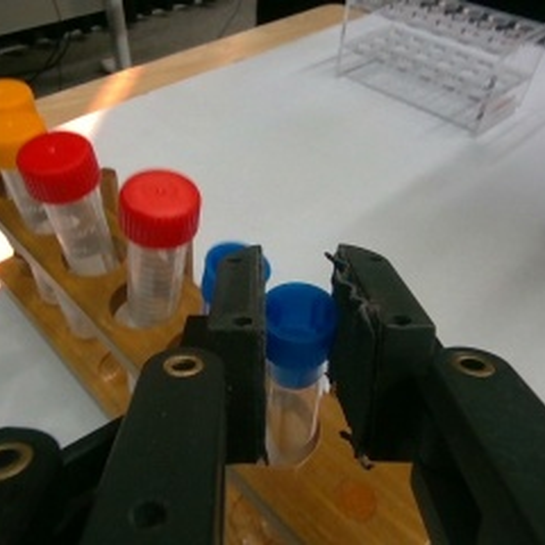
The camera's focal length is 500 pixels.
Prompt: Suppose the blue cap at (300,307) got nudged directly away from the red cap at (160,198). Would it move to the right or left in the image?
Response: right

Prompt: For someone standing across from the camera and looking straight back at it, is the red cap at (160,198) to the right or left of the blue cap at (300,307)?
Response: right

Prompt: If pixel rows were numbered from the bottom of the photo upward, which of the blue cap at (300,307) or the red cap at (160,198) would sit on a higher-numbered row?
Response: the red cap

